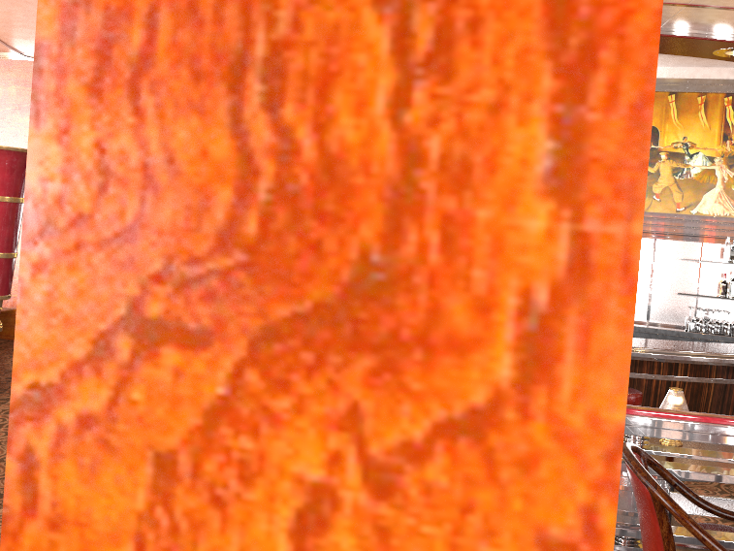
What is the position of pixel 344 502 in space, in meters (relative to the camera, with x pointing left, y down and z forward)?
(0.01, 0.12, 0.46)

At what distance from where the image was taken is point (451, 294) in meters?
0.44

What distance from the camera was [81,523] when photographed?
0.49m

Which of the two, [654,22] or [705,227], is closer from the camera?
[654,22]

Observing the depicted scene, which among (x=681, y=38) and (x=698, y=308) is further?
(x=698, y=308)

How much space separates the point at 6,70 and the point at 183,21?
11.7m

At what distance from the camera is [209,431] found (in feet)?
1.55

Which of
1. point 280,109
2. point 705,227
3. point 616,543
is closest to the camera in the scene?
point 280,109

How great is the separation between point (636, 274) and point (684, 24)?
6966 millimetres

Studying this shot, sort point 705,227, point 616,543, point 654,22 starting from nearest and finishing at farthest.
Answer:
point 654,22 < point 616,543 < point 705,227

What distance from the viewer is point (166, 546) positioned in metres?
0.48

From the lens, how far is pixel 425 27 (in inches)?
17.2

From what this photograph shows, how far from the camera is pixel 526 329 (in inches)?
17.0

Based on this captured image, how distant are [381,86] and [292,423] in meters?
0.18

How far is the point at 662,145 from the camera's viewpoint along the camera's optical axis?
30.6ft

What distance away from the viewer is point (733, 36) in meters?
6.83

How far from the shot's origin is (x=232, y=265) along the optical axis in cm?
47

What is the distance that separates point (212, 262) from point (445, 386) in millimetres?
142

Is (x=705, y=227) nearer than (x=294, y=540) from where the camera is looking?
No

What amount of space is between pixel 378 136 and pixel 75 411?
23cm

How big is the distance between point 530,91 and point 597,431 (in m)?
0.17

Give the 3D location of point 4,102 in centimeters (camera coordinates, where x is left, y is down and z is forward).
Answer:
(461, -220, 1098)

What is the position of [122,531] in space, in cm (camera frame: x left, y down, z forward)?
(14, 14, 49)
